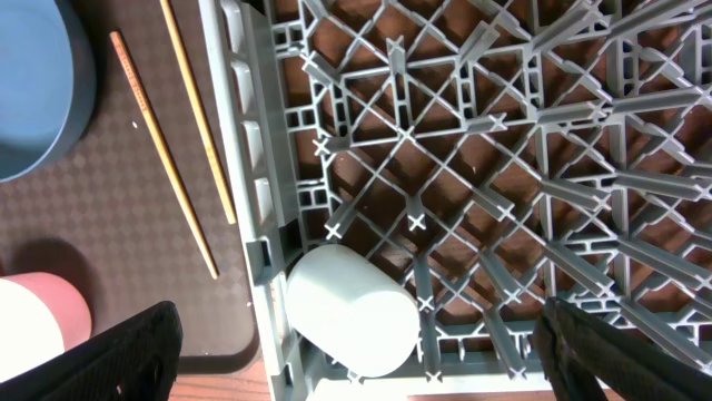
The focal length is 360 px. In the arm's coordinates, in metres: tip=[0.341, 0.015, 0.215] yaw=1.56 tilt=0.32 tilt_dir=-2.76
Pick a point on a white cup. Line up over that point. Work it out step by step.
White cup: pixel (352, 311)
Where the gripper would land: (386, 207)
Gap right in the image ≈ -0.016 m
Gap up in the image ≈ -0.046 m
Image right, in the arm's axes = (cos(yaw), sin(yaw)) = (cos(1.56), sin(1.56)) = (0.011, 1.000)
Image up, in the arm's axes = (-sin(yaw), cos(yaw)) = (-1.000, 0.011)
Move = gap right × image right + gap up × image up = -0.016 × (0.011, 1.000) + (-0.046) × (-1.000, 0.011) = (0.046, -0.017) m
New position = tip + move = (0.341, 0.015) + (0.046, -0.017) = (0.387, -0.002) m
Length of the move = √(0.046² + (-0.017)²) = 0.049 m
Lined up already (within 0.02 m)? 0.049 ≥ 0.02, so no
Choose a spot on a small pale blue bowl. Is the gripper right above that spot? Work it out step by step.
Small pale blue bowl: pixel (48, 74)
Where the gripper would land: (386, 207)
Gap right in the image ≈ -0.317 m
Gap up in the image ≈ 0.119 m
Image right, in the arm's axes = (cos(yaw), sin(yaw)) = (cos(1.56), sin(1.56)) = (0.011, 1.000)
Image up, in the arm's axes = (-sin(yaw), cos(yaw)) = (-1.000, 0.011)
Move = gap right × image right + gap up × image up = -0.317 × (0.011, 1.000) + 0.119 × (-1.000, 0.011) = (-0.122, -0.316) m
New position = tip + move = (0.341, 0.015) + (-0.122, -0.316) = (0.219, -0.301) m
Length of the move = √((-0.122)² + (-0.316)²) = 0.339 m
Lined up (within 0.02 m)? 0.339 ≥ 0.02, so no
